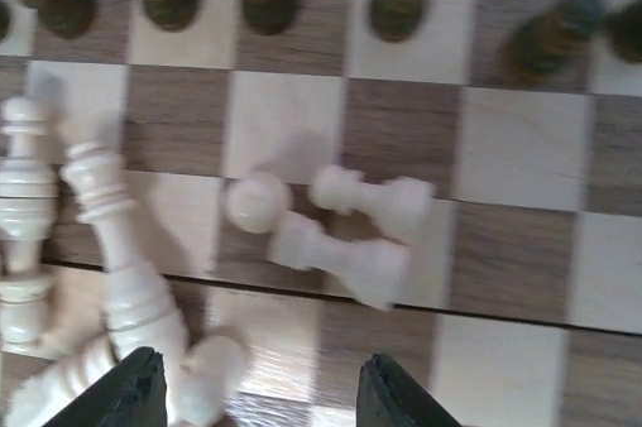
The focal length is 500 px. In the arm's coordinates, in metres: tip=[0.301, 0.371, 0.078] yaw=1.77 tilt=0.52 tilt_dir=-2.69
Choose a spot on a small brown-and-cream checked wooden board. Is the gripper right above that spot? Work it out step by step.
Small brown-and-cream checked wooden board: at (531, 321)
Going straight down, the gripper lands at: (288, 326)
Offset right in the image ≈ 0.062 m
Offset up in the image ≈ 0.002 m
Image right, in the arm's axes = (cos(yaw), sin(yaw)) = (cos(1.77), sin(1.77)) = (-0.198, 0.980)
Image up, in the arm's axes = (-sin(yaw), cos(yaw)) = (-0.980, -0.198)
Move = offset right · image right + offset up · image up = 0.062 · (-0.198, 0.980) + 0.002 · (-0.980, -0.198) = (-0.014, 0.060) m
Goal = tip + move = (0.301, 0.371) + (-0.014, 0.060) = (0.287, 0.431) m
Distance to move = √((-0.014)² + 0.060²) = 0.062 m
Lined up (within 0.02 m)? 0.062 ≥ 0.02, so no
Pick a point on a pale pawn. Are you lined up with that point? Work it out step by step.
Pale pawn: at (370, 268)
Going straight down, the gripper lands at: (288, 326)
Offset right in the image ≈ 0.021 m
Offset up in the image ≈ 0.017 m
Image right, in the arm's axes = (cos(yaw), sin(yaw)) = (cos(1.77), sin(1.77)) = (-0.198, 0.980)
Image up, in the arm's axes = (-sin(yaw), cos(yaw)) = (-0.980, -0.198)
Move = offset right · image right + offset up · image up = 0.021 · (-0.198, 0.980) + 0.017 · (-0.980, -0.198) = (-0.021, 0.017) m
Goal = tip + move = (0.301, 0.371) + (-0.021, 0.017) = (0.280, 0.388) m
Distance to move = √((-0.021)² + 0.017²) = 0.027 m
Lined up (within 0.02 m)? 0.027 ≥ 0.02, so no
